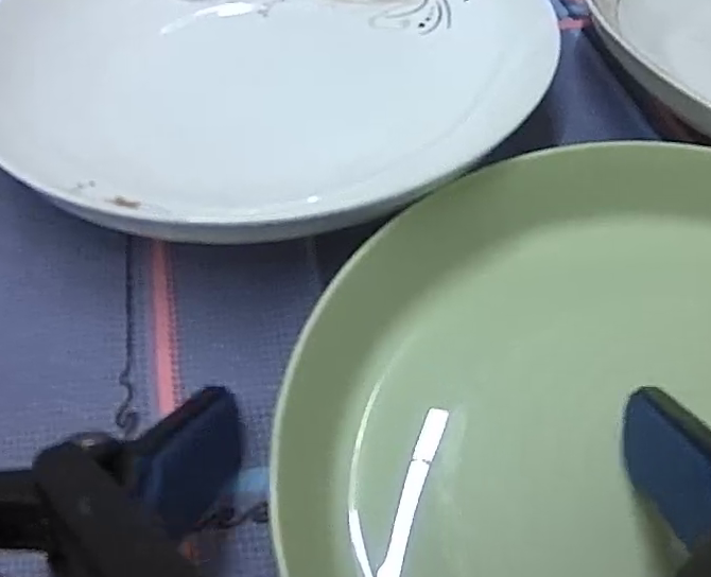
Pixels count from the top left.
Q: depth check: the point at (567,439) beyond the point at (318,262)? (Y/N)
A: N
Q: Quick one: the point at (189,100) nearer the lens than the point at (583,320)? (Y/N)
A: N
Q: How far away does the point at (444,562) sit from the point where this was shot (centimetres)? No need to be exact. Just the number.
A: 15
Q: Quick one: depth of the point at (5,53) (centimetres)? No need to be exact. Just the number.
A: 22
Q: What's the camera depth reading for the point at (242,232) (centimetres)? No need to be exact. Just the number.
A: 17
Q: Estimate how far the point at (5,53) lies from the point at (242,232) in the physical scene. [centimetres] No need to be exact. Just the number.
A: 11
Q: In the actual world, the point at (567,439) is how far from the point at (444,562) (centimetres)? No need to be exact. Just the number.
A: 4
